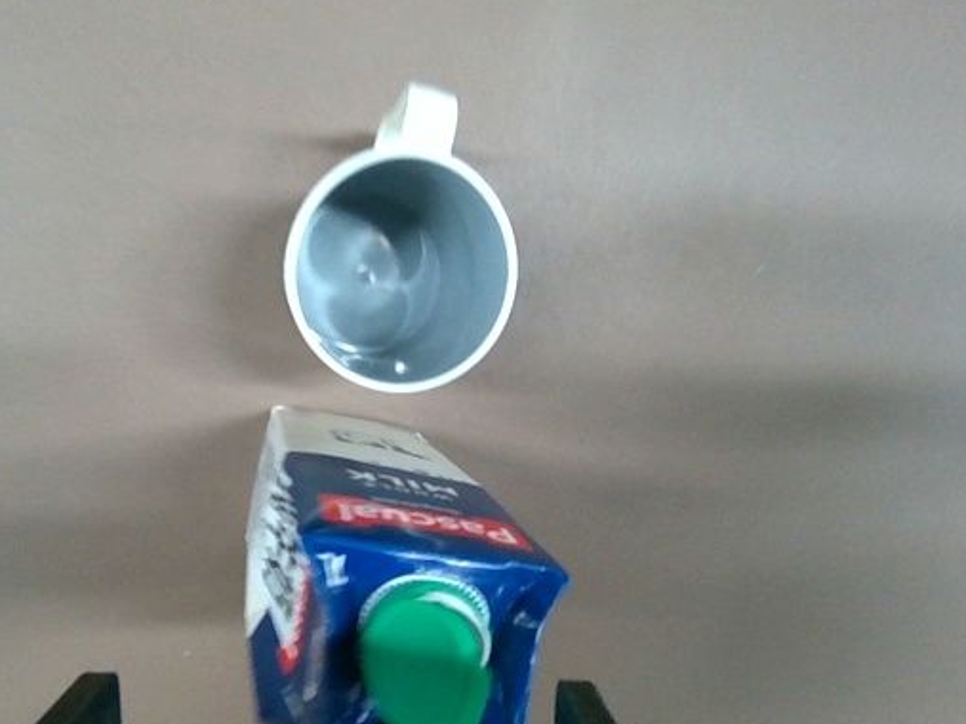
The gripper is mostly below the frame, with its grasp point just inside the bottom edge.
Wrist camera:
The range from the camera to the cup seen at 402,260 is 34.3 cm.
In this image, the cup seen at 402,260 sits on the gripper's right.
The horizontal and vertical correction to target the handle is 2.2 cm to the right and 16.2 cm up.
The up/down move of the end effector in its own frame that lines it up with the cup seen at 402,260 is 13.0 cm up.
